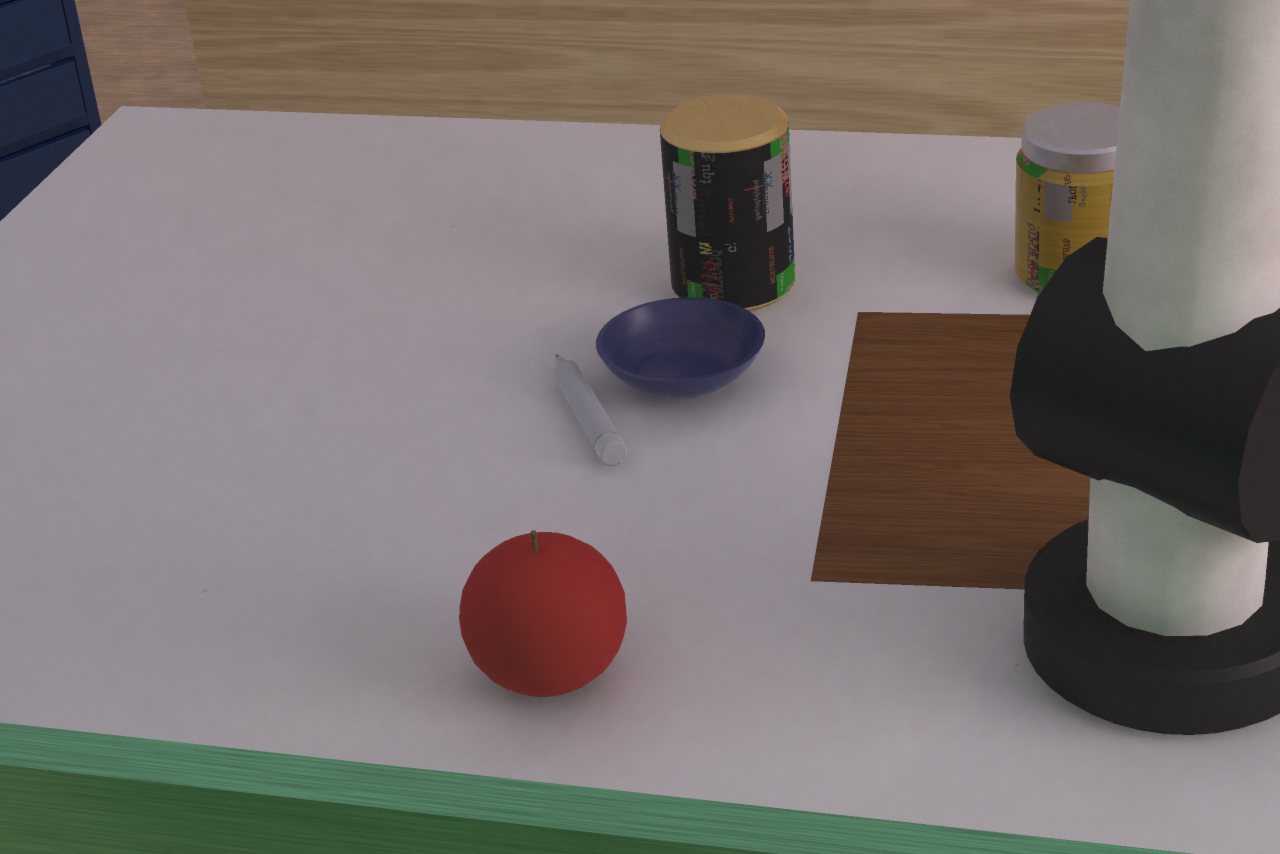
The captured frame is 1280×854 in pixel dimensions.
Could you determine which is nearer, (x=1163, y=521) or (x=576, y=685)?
(x=1163, y=521)

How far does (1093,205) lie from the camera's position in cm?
126.3

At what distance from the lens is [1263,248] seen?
884 millimetres

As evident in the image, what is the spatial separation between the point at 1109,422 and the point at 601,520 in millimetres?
311

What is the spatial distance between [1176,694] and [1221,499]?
0.10m

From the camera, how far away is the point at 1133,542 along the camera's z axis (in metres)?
0.96

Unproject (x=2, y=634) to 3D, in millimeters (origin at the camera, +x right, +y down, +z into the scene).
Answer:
(-311, 101, 1100)

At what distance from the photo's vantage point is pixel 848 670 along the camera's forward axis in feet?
3.37

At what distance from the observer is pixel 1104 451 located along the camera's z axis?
3.069 feet

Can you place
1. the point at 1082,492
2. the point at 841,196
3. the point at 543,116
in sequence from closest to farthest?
the point at 1082,492 → the point at 841,196 → the point at 543,116

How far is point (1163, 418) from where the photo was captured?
2.972 feet

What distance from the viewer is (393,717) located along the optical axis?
1.02 meters

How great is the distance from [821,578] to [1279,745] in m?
0.23

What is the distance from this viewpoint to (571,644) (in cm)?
98.9

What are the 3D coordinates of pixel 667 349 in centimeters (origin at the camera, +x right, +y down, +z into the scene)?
(1.6, -4.4, 128.0)

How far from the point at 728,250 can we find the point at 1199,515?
1.409ft

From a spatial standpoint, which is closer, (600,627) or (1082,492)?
(600,627)
